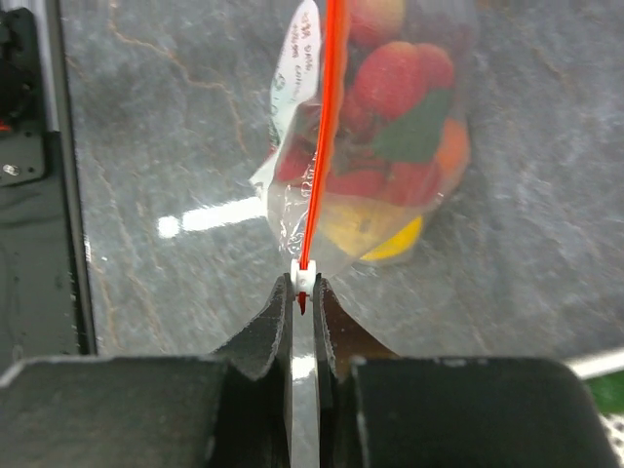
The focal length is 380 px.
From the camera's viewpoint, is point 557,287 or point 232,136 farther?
point 232,136

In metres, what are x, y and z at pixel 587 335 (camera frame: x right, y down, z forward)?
(0.238, 0.087, 0.323)

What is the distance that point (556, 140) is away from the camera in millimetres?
343

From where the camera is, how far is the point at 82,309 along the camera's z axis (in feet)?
1.272

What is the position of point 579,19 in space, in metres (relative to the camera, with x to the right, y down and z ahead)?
(0.250, -0.200, 0.351)

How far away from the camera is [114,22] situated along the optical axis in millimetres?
416

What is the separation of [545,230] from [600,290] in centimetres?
6.7

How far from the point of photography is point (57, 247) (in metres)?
0.396

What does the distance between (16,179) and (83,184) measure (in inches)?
2.85

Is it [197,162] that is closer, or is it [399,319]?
[399,319]

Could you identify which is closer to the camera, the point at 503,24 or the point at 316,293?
the point at 316,293

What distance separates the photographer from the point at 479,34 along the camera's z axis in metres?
0.361

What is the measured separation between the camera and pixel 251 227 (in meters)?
0.372

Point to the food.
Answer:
[395, 88]

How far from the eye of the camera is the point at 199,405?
3.2cm

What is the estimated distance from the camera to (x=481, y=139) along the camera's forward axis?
352 millimetres

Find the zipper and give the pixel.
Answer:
[322,128]

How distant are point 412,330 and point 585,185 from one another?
20.0cm

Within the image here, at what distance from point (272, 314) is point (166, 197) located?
319mm
